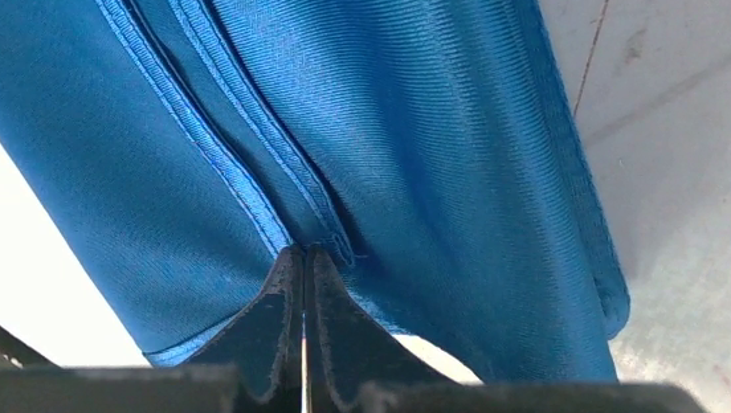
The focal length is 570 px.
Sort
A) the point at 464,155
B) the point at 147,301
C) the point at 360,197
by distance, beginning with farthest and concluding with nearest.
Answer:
the point at 147,301, the point at 360,197, the point at 464,155

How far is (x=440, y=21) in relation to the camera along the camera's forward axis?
9.3cm

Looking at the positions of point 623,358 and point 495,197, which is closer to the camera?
point 495,197

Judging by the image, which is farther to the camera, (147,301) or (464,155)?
(147,301)

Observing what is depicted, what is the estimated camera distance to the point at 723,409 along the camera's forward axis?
12.2 centimetres

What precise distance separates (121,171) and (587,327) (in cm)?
11.9

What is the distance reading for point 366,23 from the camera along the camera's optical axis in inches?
4.00

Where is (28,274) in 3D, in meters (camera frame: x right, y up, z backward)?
(-0.160, -0.032, -0.255)

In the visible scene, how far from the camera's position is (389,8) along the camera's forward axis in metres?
0.097

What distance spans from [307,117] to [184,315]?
0.080 metres

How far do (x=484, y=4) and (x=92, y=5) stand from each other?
0.313 feet

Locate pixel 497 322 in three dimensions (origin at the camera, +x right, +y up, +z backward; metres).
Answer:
(0.026, -0.023, -0.118)

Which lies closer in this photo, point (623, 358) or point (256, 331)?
point (256, 331)

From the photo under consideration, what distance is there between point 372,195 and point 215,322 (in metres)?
0.071

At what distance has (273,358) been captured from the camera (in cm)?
8.0

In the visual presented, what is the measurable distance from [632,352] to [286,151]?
85 mm

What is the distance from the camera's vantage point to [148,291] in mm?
166

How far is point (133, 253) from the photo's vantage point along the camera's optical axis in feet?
0.528

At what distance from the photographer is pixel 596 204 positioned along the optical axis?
11.0cm

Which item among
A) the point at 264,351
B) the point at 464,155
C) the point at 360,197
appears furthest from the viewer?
the point at 360,197

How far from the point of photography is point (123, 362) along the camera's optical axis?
25.0cm

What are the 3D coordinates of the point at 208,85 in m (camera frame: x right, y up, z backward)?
(-0.037, 0.028, -0.130)

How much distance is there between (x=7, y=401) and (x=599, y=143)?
0.100m
